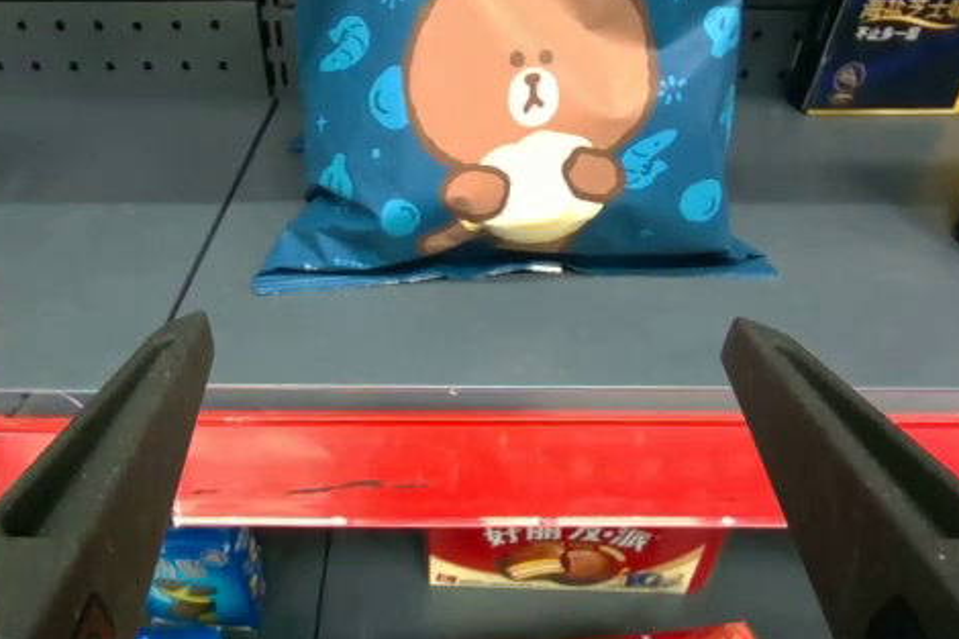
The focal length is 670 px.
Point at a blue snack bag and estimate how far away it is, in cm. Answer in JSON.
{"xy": [513, 131], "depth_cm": 26.2}
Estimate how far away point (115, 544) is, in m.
0.083
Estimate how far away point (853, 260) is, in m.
0.297
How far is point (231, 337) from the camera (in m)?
0.255
